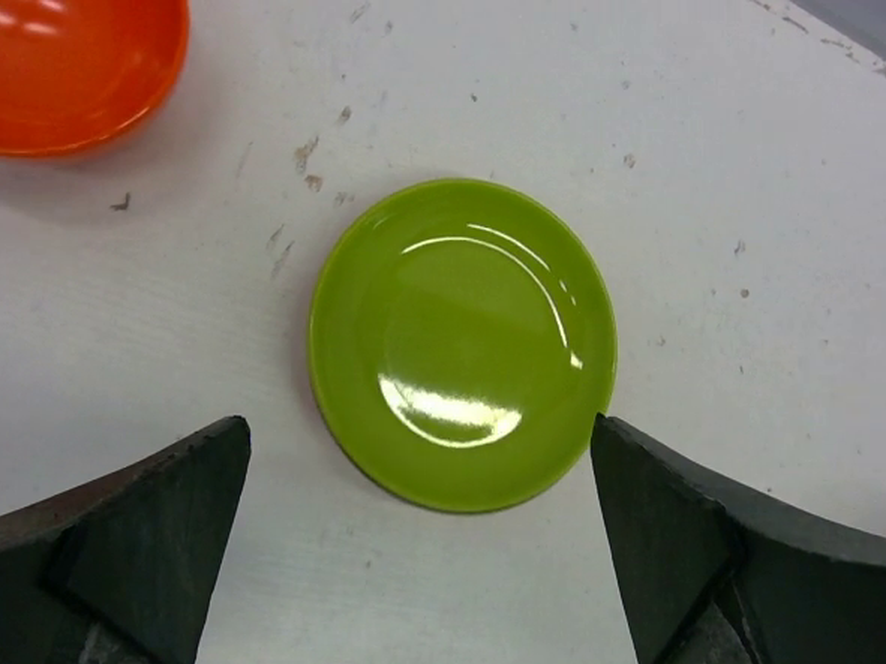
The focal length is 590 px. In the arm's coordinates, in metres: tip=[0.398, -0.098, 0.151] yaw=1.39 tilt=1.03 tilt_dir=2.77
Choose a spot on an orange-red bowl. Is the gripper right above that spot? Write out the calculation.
Orange-red bowl: at (59, 75)
Spot straight below the gripper: (348, 458)
Error right in the picture ≈ -0.122 m
Error up in the picture ≈ 0.151 m
Picture right, in the arm's axes = (cos(yaw), sin(yaw)) = (cos(1.39), sin(1.39)) = (0.180, 0.984)
Picture up, in the arm's axes = (-sin(yaw), cos(yaw)) = (-0.984, 0.180)
Move = error right × picture right + error up × picture up = -0.122 × (0.180, 0.984) + 0.151 × (-0.984, 0.180) = (-0.171, -0.093) m
Goal = tip + move = (0.398, -0.098) + (-0.171, -0.093) = (0.227, -0.191) m
Distance to move = √((-0.171)² + (-0.093)²) = 0.195 m
Lined up (within 0.02 m)? 0.195 ≥ 0.02, so no
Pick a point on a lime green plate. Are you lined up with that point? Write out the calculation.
Lime green plate: at (462, 343)
Spot straight below the gripper: (348, 458)
Error right in the picture ≈ 0.055 m
Error up in the picture ≈ 0.055 m
Picture right, in the arm's axes = (cos(yaw), sin(yaw)) = (cos(1.39), sin(1.39)) = (0.180, 0.984)
Picture up, in the arm's axes = (-sin(yaw), cos(yaw)) = (-0.984, 0.180)
Move = error right × picture right + error up × picture up = 0.055 × (0.180, 0.984) + 0.055 × (-0.984, 0.180) = (-0.044, 0.064) m
Goal = tip + move = (0.398, -0.098) + (-0.044, 0.064) = (0.354, -0.034) m
Distance to move = √((-0.044)² + 0.064²) = 0.078 m
Lined up (within 0.02 m)? 0.078 ≥ 0.02, so no
